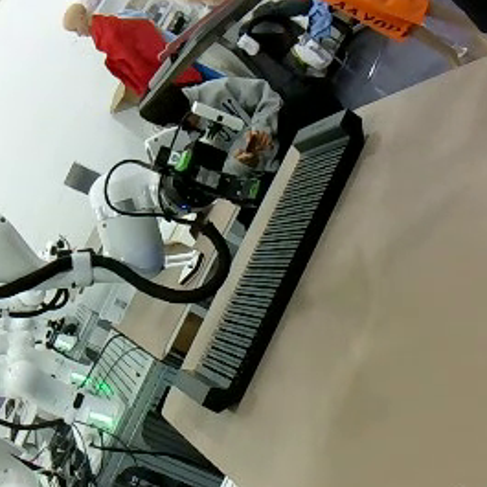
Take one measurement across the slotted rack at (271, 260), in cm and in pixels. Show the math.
Physical size: about 48.1 cm
Edges: (200, 405), (343, 112)
Size in the image = sqrt((343 - 200)^2 + (405 - 112)^2) = 326 px
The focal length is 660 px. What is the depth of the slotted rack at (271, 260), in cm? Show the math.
Distance from the camera = focal length * physical size / size in the image = 660 * 48.1 / 326 = 97.4 cm
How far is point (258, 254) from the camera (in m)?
1.06
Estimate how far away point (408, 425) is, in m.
0.56
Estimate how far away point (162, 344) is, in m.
2.09
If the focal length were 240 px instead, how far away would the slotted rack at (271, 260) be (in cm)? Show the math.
Distance from the camera = focal length * physical size / size in the image = 240 * 48.1 / 326 = 35.4 cm
